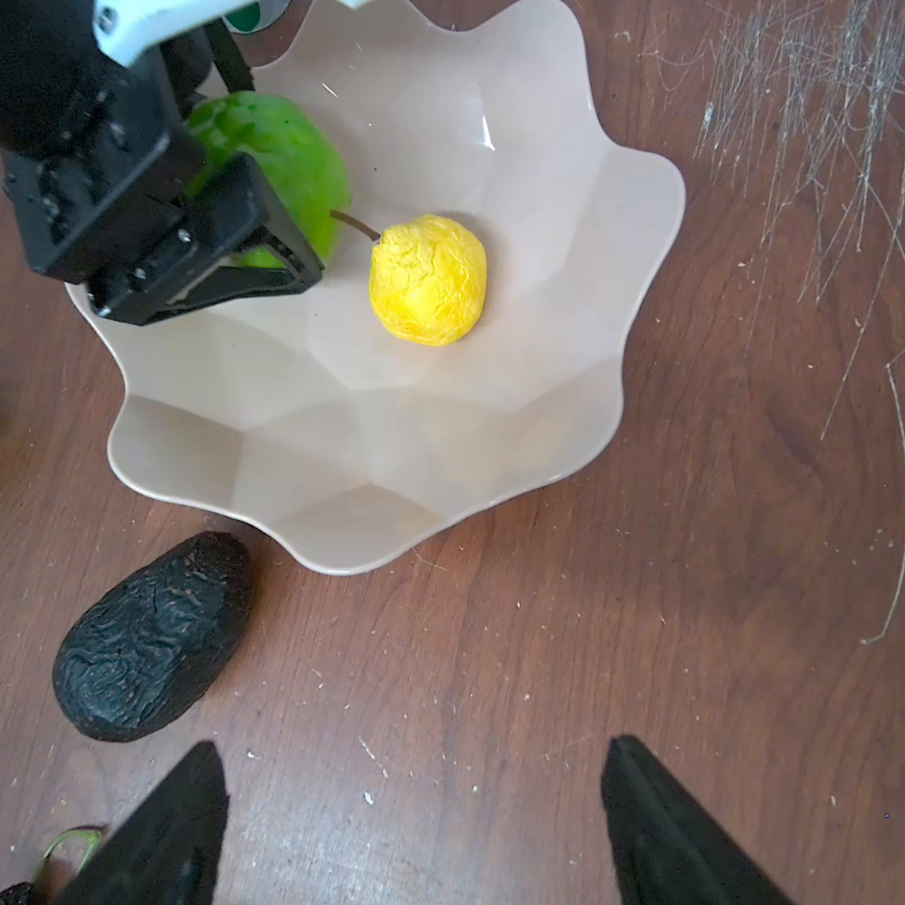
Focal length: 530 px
Coming at the yellow lemon from the side opposite the dark avocado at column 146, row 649: is that the left or right in the camera image?
Answer:
right
If you flipped this picture across its vertical axis, on which side of the dark avocado would the yellow lemon be: right or left?
Answer:
left
Trimming the picture strip by strip from its bottom, does the yellow lemon survive longer than the dark avocado?
Answer:
yes
Sorting by position in the frame with the highest in the image listed first, which of the dark avocado or the yellow lemon comes first?
Answer:
the yellow lemon
